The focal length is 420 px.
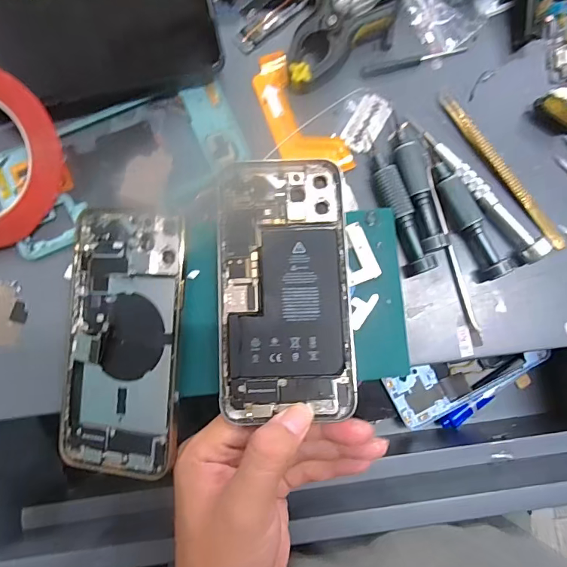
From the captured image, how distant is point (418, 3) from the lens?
29.8 cm

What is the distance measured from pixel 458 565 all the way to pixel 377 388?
17.3cm

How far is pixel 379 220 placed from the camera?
0.270 metres

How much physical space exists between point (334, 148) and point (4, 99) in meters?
0.205

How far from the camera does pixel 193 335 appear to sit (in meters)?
0.258

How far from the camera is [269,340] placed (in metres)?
0.247

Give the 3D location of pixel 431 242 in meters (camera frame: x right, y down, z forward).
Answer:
(0.096, -0.026, 0.274)

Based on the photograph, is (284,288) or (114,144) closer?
(284,288)

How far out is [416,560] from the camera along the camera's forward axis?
0.273 m

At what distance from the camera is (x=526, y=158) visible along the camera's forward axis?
29.7 centimetres

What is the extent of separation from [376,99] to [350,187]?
66 mm

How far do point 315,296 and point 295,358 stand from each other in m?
0.039

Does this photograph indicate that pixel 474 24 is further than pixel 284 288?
Yes

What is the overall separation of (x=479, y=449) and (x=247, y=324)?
28.3cm

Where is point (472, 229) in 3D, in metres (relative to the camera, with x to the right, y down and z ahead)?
(0.124, -0.035, 0.276)

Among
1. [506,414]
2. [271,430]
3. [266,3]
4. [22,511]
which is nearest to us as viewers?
[271,430]

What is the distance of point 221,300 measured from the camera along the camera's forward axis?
0.826 feet

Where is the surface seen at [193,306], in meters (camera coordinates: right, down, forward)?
(-0.056, 0.015, 0.261)

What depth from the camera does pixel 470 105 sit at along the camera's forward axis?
11.82 inches

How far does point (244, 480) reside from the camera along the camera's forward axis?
0.206 meters

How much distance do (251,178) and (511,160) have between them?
0.183 m

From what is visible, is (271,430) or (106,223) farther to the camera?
(106,223)

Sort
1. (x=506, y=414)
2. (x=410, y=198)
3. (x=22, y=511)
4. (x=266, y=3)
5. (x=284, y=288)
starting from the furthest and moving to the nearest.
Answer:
(x=506, y=414), (x=22, y=511), (x=266, y=3), (x=410, y=198), (x=284, y=288)
